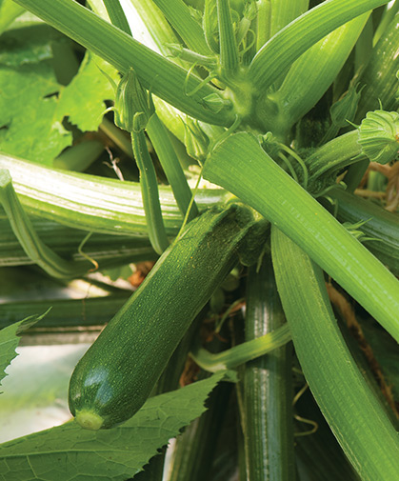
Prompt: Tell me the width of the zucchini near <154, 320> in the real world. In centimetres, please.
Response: 4.2

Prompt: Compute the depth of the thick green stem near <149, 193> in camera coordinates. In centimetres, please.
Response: 58.6

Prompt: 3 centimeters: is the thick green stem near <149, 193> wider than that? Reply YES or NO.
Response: NO

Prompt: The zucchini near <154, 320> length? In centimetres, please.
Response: 17.5

